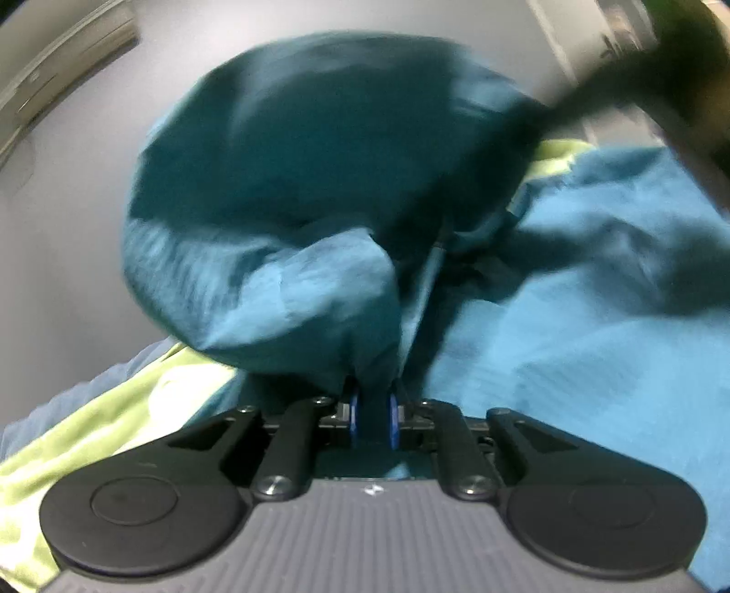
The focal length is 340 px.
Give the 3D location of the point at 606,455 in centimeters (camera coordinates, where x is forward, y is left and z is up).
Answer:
(6.1, -5.7, -3.7)

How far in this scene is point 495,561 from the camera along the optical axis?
40 mm

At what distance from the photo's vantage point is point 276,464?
6.8cm

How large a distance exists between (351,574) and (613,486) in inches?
2.19

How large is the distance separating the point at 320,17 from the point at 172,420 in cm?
125.1

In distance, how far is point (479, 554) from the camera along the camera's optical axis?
0.140ft

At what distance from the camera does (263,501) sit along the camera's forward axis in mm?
58

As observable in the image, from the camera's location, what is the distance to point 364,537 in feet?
0.16

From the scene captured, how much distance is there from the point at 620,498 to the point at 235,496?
0.255ft

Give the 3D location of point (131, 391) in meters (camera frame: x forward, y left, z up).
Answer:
(0.326, 0.294, -0.108)

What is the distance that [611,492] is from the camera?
4.8cm

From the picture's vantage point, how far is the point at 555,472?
0.197 feet

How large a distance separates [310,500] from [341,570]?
19 millimetres

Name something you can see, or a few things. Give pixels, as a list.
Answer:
- large teal garment [570, 319]
- lime green blanket [91, 433]

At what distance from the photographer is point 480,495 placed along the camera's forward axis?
0.190 feet
